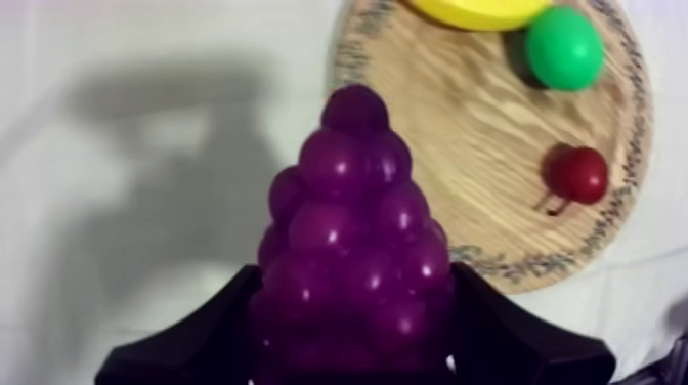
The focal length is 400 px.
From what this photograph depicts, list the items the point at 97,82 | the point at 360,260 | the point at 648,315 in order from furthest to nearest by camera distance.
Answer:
1. the point at 648,315
2. the point at 97,82
3. the point at 360,260

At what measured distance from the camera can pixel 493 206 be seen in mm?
314

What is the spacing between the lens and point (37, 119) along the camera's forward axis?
25.7cm

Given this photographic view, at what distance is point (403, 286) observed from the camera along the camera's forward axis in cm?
10.3

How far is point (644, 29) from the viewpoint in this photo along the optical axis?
31.4cm

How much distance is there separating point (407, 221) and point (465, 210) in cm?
22.0

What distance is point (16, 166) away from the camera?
260mm

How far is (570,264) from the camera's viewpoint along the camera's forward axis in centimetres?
32.4

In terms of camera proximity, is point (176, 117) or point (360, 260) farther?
point (176, 117)

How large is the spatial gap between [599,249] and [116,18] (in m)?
0.480

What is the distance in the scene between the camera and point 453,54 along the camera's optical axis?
0.963ft

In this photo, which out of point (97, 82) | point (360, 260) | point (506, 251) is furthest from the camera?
point (506, 251)

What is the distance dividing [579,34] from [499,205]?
15.7cm

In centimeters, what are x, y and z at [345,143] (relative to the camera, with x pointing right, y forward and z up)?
(0.0, 10.7, 1.4)

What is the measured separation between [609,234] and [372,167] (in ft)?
1.115

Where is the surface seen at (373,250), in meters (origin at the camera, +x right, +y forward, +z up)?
(0.008, 0.103, -0.014)

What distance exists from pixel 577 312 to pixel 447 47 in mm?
295

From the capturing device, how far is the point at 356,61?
277mm

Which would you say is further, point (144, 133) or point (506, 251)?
point (506, 251)

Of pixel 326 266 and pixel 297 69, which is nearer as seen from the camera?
pixel 326 266

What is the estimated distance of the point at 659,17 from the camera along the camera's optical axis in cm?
31.5

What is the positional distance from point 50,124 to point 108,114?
0.196 ft

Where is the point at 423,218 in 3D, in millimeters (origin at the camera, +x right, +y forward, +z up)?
(22, 109, -6)
